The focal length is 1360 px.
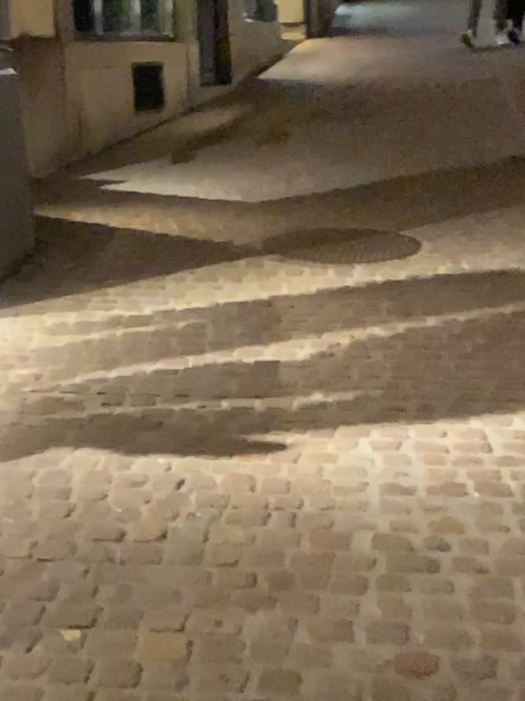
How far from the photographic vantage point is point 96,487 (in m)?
3.47

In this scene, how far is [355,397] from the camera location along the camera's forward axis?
416 cm

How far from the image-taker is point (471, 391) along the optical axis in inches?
165

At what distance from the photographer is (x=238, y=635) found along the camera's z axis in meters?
2.70

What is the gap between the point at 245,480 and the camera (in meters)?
3.50

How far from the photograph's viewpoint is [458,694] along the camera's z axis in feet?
8.16

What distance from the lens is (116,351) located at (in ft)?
15.1
